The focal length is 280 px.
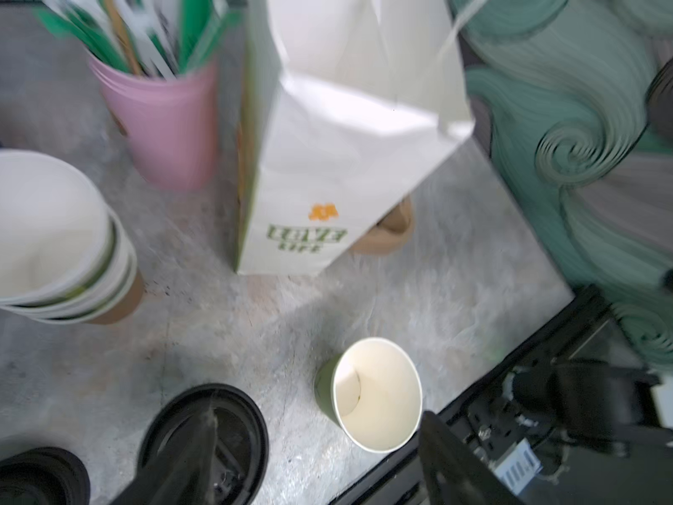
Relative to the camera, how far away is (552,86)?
56.1 cm

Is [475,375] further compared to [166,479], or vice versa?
[475,375]

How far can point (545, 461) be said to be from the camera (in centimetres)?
41.6

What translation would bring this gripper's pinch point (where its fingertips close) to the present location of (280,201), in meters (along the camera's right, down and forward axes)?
(-0.035, -0.088, 0.117)

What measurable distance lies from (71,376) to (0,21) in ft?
1.478

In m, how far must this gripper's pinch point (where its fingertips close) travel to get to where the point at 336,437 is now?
0.280

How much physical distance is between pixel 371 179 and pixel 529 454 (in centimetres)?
44.9

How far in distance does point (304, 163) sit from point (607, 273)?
2.220 ft

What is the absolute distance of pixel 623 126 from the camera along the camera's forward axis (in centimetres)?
50.7

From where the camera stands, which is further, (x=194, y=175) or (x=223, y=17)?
(x=194, y=175)

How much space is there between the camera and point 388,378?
0.305 metres

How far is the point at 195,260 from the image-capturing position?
33.7 centimetres

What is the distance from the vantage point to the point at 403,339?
1.325 feet

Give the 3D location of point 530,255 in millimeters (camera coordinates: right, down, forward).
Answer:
(360, 6, 560)

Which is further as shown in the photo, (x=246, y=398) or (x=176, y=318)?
(x=176, y=318)

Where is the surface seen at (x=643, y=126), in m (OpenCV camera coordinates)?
(0.479, -0.185, 0.490)

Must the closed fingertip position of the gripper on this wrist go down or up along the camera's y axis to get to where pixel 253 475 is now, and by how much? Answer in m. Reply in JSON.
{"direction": "down", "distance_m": 0.090}

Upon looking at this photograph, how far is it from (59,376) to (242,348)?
0.175 m

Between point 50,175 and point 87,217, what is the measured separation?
0.033 m

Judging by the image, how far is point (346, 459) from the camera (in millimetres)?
325

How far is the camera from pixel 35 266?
144 mm

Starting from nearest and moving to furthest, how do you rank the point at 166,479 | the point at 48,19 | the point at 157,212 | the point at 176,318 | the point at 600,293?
the point at 166,479 → the point at 48,19 → the point at 176,318 → the point at 157,212 → the point at 600,293

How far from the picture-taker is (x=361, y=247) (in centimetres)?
35.5

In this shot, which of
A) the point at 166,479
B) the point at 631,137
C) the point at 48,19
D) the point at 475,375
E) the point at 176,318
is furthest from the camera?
the point at 631,137

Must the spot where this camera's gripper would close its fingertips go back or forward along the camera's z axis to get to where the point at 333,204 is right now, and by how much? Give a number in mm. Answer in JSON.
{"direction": "forward", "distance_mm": 132}

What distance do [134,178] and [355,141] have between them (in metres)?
0.327

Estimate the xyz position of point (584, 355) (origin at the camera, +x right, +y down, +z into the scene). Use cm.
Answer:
(42.3, 16.6, 51.6)
